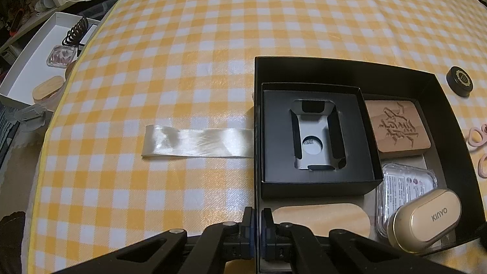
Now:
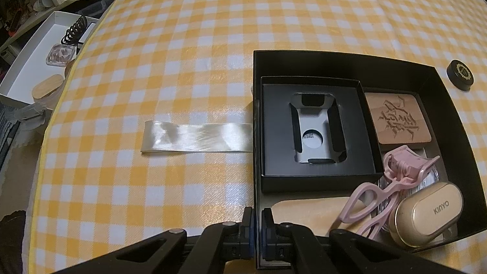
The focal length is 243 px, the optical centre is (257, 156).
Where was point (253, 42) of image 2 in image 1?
[254, 47]
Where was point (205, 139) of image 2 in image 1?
[205, 144]
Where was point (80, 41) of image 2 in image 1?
[81, 42]
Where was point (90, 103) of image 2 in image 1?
[91, 106]
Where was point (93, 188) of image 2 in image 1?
[94, 191]
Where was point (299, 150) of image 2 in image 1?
[299, 157]
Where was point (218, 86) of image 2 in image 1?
[219, 91]
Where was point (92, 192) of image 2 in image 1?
[92, 195]
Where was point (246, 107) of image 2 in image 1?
[247, 113]
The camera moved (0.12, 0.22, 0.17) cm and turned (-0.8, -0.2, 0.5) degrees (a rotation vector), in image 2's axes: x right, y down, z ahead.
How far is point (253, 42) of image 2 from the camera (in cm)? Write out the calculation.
Same point in image 1: (254, 47)
Lens distortion: too large to triangulate
Depth ≈ 27.9 cm
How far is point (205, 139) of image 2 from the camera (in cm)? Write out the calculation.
Same point in image 1: (205, 144)
Lens distortion: small
Corrected for the turn = (205, 144) rotated by (0.8, 0.2, -0.5) degrees = (206, 141)
Disparity in y = 141 - 139 = 2 px, too small to triangulate
Depth ≈ 23.0 cm
